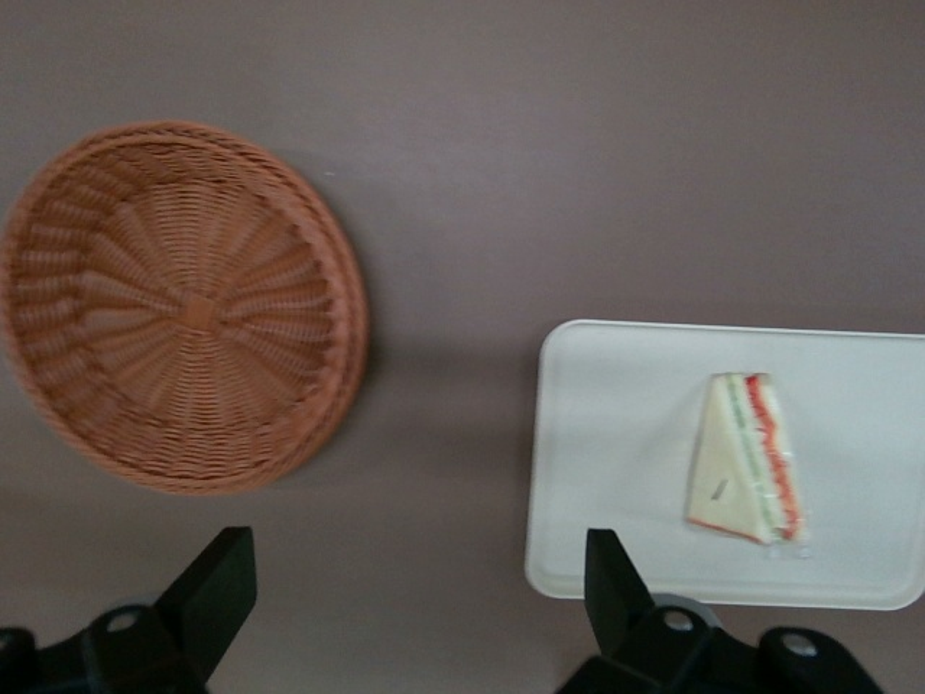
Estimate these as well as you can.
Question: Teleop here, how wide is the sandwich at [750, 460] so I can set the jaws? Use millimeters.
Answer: 84 mm.

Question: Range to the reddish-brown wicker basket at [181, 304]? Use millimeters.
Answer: 474 mm.

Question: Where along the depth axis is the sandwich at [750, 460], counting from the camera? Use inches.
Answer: 19.8 in.

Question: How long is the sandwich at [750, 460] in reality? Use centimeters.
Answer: 15.2 cm.

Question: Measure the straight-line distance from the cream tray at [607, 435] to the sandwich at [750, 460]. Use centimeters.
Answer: 13.2 cm.

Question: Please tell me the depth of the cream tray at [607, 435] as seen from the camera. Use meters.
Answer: 0.503 m.

